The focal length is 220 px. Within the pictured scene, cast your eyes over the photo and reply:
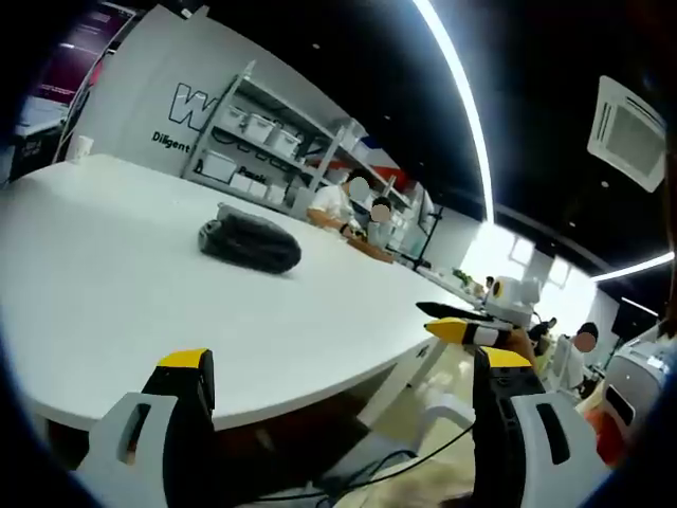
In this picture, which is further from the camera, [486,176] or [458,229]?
[458,229]

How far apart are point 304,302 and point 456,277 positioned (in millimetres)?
3677

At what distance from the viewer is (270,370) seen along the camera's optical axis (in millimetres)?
176

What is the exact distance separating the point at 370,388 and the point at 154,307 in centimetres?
32.4

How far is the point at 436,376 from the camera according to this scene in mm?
2005

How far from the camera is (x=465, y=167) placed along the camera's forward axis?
3.644 meters

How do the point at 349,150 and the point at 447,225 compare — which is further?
the point at 447,225

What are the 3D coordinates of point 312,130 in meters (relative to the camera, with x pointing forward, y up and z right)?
(2.680, 1.659, -0.410)

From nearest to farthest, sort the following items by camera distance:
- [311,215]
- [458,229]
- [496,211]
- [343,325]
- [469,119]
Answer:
[343,325]
[311,215]
[469,119]
[496,211]
[458,229]

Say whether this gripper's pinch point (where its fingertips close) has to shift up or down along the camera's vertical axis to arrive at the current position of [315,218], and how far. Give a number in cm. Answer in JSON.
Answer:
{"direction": "up", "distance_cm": 32.2}

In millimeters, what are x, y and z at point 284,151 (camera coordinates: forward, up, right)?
(2314, 1166, -673)

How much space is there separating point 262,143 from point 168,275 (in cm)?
228.0

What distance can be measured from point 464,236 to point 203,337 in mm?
6372

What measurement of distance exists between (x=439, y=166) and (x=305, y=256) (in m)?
4.537

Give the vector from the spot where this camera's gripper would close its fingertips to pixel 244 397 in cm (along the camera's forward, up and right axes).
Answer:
(0.8, -5.8, -7.2)

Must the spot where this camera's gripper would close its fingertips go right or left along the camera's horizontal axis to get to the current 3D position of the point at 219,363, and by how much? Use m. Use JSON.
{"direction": "left", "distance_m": 0.100}

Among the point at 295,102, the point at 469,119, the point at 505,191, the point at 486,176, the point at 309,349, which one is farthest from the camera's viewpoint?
the point at 505,191

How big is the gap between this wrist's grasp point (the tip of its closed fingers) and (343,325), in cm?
22.3

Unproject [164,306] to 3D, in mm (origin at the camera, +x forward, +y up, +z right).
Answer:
(166, -52, -177)

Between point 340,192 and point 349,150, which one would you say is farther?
point 349,150

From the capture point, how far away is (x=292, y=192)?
3.167 meters

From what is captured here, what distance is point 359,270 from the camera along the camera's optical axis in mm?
840

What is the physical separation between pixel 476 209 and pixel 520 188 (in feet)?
6.345

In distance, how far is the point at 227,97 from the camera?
1557 millimetres

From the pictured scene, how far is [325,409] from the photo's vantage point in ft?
0.774

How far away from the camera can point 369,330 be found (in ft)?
1.195

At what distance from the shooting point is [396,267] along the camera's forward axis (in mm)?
1626
